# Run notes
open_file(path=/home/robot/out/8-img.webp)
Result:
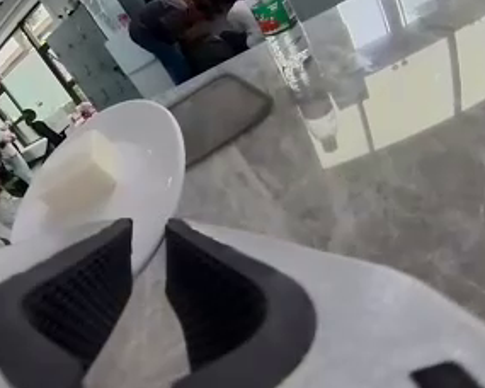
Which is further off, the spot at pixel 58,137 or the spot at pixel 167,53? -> the spot at pixel 58,137
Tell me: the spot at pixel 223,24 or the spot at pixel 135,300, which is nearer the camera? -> the spot at pixel 135,300
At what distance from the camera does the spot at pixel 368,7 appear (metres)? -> 0.429 m
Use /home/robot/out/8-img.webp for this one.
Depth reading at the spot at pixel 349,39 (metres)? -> 0.390 m
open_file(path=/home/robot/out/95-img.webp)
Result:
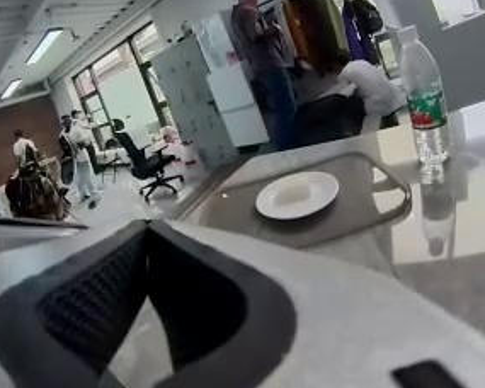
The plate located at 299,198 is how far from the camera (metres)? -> 0.522 m
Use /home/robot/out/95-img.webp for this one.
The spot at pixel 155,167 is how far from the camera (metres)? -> 3.081 m
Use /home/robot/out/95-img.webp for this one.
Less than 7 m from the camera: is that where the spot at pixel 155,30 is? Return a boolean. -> true
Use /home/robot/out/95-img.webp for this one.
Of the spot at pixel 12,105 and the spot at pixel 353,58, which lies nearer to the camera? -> the spot at pixel 353,58
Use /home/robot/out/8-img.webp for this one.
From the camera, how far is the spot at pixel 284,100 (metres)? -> 0.367 m
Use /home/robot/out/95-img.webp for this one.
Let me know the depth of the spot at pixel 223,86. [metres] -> 2.848 m
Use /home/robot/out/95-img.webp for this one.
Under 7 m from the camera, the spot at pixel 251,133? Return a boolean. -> true
